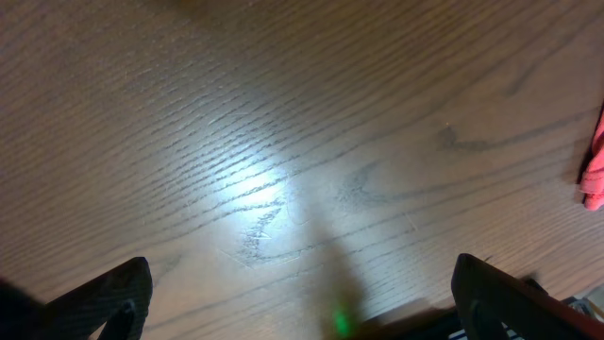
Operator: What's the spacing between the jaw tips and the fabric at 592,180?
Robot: ~276 mm
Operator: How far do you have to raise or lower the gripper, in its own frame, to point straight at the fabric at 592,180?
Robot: down 38 mm
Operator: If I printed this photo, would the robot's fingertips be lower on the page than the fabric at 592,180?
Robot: yes
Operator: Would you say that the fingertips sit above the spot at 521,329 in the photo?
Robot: yes
